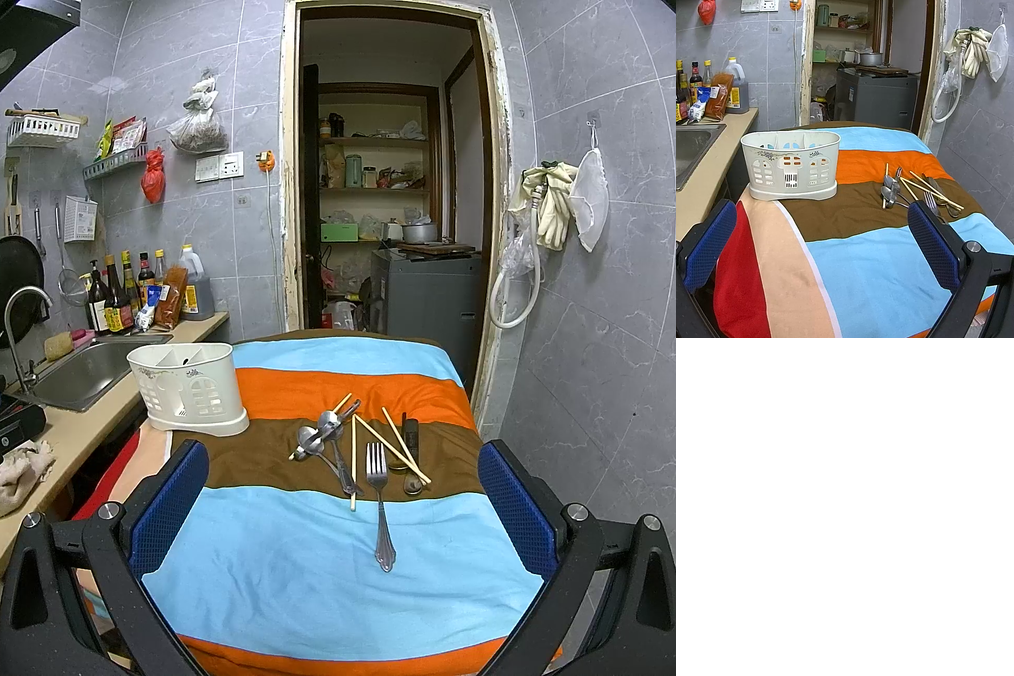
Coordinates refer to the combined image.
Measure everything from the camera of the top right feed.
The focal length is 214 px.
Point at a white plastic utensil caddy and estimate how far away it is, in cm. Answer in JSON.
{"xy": [790, 165], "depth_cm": 37.8}
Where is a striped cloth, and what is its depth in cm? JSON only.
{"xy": [860, 264], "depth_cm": 28.1}
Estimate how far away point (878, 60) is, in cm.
160.9
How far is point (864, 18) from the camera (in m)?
2.019
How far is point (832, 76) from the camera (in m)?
2.214
